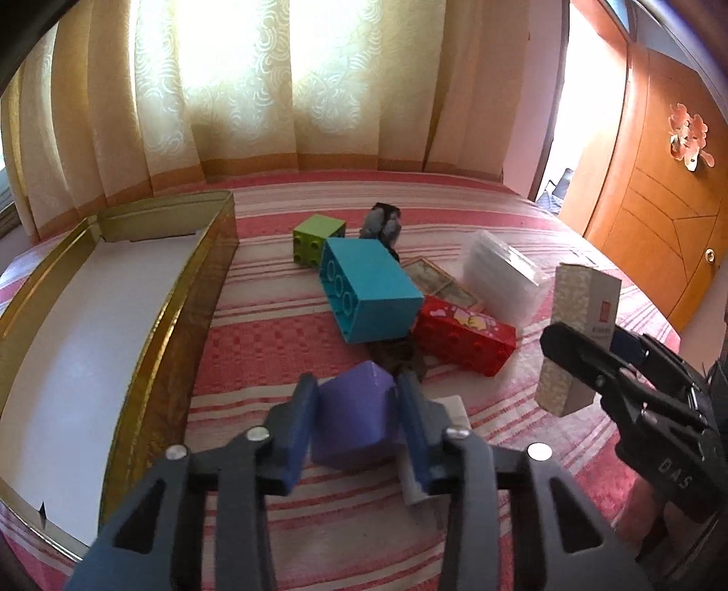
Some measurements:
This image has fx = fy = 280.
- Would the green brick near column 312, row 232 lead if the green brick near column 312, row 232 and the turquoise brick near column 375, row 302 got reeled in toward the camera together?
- No
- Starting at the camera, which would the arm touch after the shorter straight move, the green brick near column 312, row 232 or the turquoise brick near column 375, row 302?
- The turquoise brick
